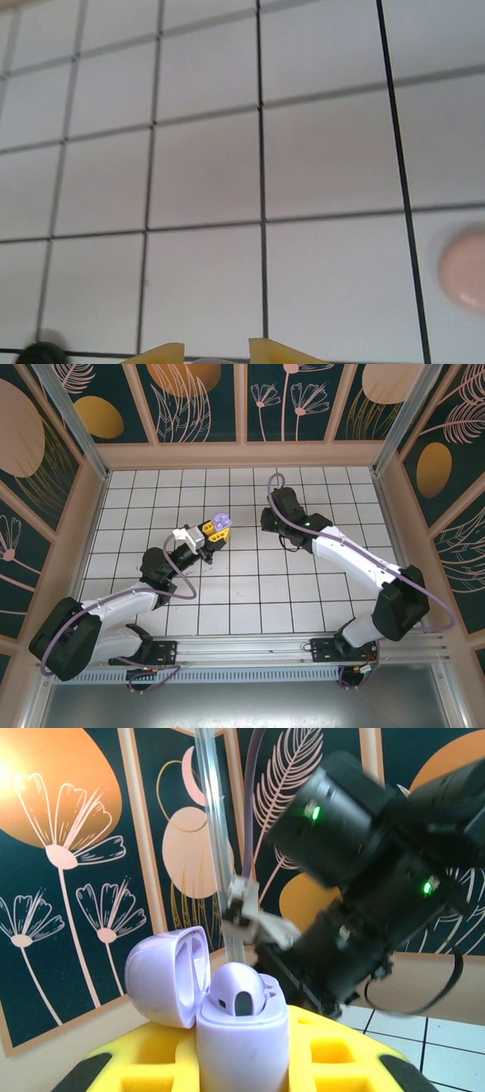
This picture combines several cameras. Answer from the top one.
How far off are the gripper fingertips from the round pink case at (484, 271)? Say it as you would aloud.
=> twenty-one centimetres
